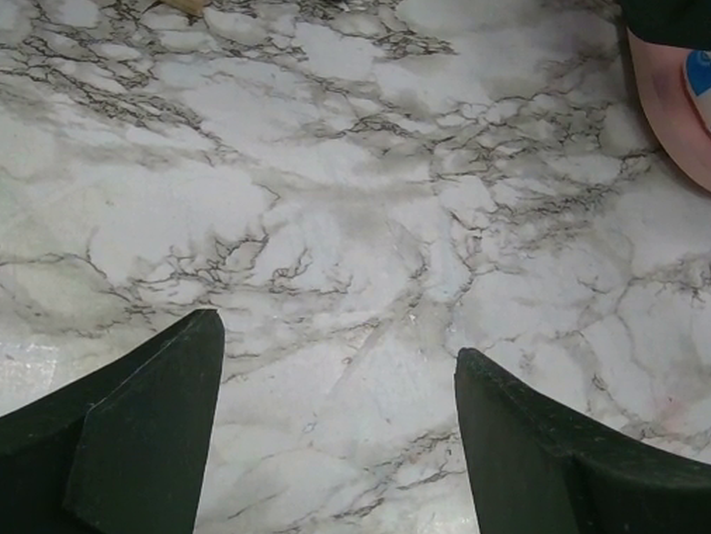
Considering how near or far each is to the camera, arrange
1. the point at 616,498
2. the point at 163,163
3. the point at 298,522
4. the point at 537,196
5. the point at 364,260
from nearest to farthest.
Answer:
1. the point at 616,498
2. the point at 298,522
3. the point at 163,163
4. the point at 364,260
5. the point at 537,196

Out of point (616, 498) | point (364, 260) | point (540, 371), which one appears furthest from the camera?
point (540, 371)

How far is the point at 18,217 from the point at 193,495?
216mm

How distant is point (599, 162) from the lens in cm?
44.5

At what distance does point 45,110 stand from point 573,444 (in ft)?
1.03

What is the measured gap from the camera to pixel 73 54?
311 millimetres

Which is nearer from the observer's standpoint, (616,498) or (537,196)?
(616,498)

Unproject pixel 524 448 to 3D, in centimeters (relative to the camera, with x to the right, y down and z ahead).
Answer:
(2.8, 3.0, 8.8)

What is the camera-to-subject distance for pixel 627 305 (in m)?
0.41

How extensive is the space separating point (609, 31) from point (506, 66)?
13.7 cm

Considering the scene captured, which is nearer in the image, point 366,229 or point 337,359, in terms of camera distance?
point 337,359

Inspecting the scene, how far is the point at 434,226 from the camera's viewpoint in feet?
1.20

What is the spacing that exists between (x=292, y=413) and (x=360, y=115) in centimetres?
19.9

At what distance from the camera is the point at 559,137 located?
436 mm

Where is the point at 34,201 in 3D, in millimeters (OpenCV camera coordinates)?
(-164, -33, 280)

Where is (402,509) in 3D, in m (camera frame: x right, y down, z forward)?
(0.027, 0.136, 0.302)

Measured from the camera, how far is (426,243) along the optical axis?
360mm

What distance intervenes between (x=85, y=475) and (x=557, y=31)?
0.51 m

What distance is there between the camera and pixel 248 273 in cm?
31.0

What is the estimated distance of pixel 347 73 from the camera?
1.239ft

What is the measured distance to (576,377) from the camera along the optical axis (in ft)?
1.23

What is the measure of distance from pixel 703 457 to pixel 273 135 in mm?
381

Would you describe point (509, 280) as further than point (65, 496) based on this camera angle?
Yes
